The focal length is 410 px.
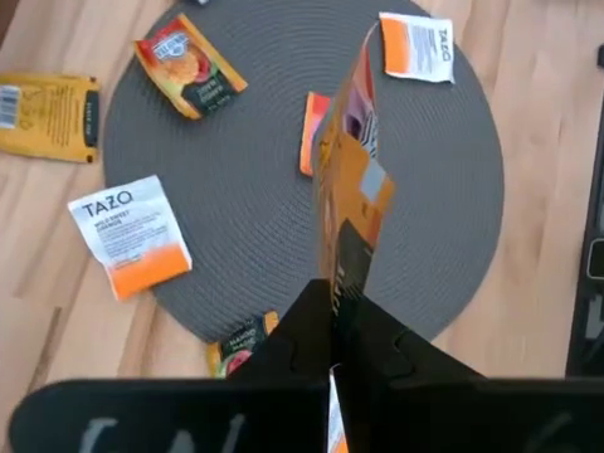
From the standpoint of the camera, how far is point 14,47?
0.295 meters

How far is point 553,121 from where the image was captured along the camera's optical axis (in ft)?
1.486

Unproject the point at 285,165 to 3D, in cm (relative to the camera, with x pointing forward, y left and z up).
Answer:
(34.9, 1.5, 5.2)

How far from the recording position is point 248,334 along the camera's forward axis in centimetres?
32.2

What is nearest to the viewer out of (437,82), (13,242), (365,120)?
(365,120)

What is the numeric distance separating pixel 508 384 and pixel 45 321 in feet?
1.063

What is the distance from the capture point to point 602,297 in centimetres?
42.6

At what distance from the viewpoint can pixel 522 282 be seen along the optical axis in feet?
1.373

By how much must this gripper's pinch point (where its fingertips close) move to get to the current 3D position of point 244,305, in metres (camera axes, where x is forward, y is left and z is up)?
(0.218, 0.054, -0.043)

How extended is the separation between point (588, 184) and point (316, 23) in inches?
13.76

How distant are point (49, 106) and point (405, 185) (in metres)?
0.300

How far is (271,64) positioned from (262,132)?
6.2cm

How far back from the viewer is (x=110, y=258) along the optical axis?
0.294 m

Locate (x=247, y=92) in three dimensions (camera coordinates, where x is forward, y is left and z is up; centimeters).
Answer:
(34.5, 4.7, 11.4)

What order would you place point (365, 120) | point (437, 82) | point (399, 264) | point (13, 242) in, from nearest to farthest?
point (365, 120), point (13, 242), point (399, 264), point (437, 82)

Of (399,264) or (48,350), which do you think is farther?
(399,264)

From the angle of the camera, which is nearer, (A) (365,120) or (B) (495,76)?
(A) (365,120)

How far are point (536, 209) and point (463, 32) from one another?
0.659 ft

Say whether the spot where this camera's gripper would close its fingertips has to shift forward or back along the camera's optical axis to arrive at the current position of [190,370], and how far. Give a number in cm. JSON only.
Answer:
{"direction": "forward", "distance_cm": 20.1}

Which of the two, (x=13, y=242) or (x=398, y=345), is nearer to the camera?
(x=398, y=345)

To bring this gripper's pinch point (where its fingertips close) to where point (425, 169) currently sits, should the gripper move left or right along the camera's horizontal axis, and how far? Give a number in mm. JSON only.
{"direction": "right", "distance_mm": 111}

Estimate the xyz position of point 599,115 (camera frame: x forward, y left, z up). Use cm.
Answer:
(47.7, -34.5, 12.9)

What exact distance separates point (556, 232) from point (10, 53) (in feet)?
1.729

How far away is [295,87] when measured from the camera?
1.177 feet

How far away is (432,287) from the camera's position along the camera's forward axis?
0.383 metres

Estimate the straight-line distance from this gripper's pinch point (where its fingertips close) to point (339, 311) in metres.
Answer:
0.025

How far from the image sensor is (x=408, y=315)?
0.372 m
